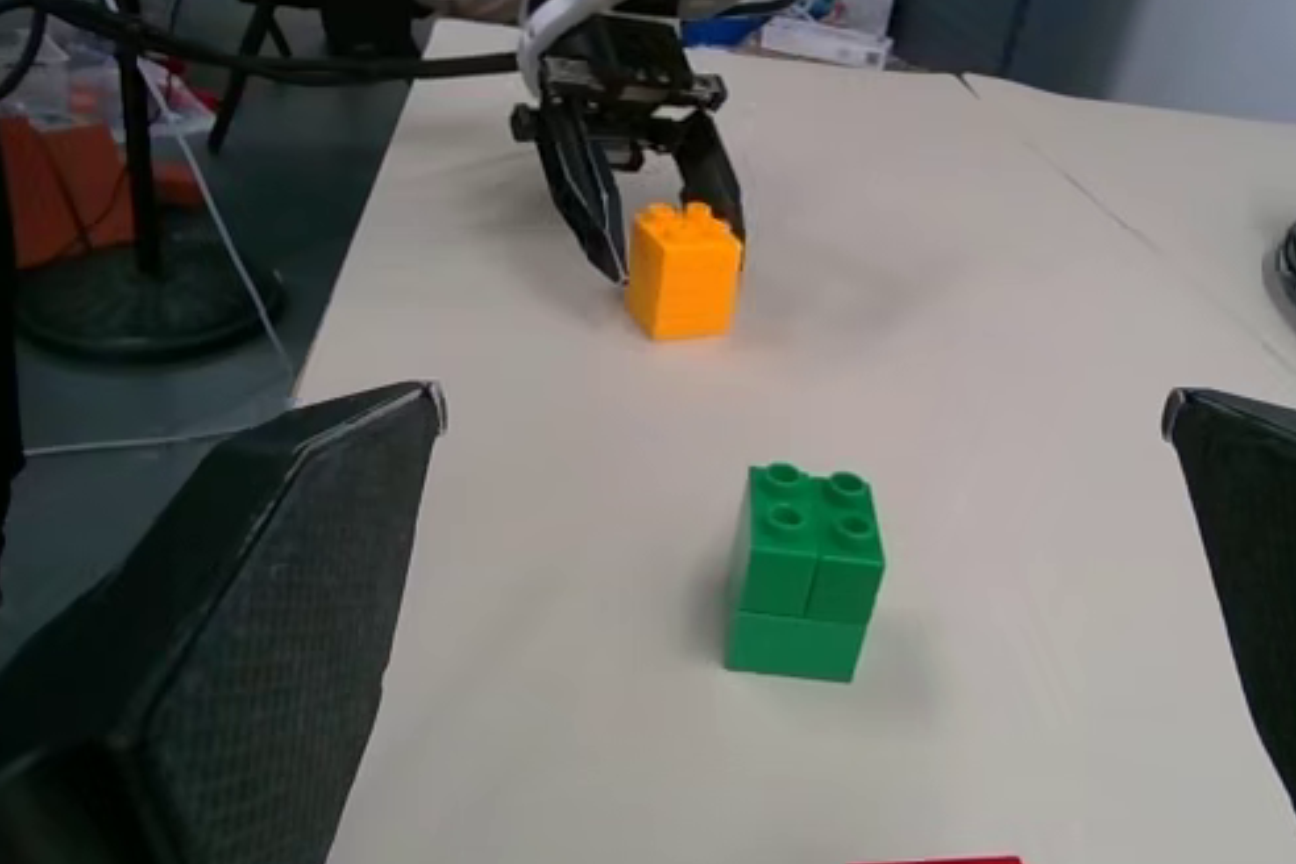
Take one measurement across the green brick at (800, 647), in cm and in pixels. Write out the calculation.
True size ≈ 2.9 cm
Endpoints: (728, 639), (856, 654)
Size in the image = √((856 - 728)² + (654 - 639)²) = 129 px
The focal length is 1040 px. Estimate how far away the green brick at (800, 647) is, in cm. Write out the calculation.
Depth = focal length × true size / size in the image = 1040 × 2.9 / 129 = 23.4 cm
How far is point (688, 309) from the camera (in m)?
0.36
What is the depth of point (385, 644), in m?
0.09
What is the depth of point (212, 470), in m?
0.07
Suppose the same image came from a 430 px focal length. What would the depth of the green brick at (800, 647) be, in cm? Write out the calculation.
Depth = focal length × true size / size in the image = 430 × 2.9 / 129 = 9.7 cm
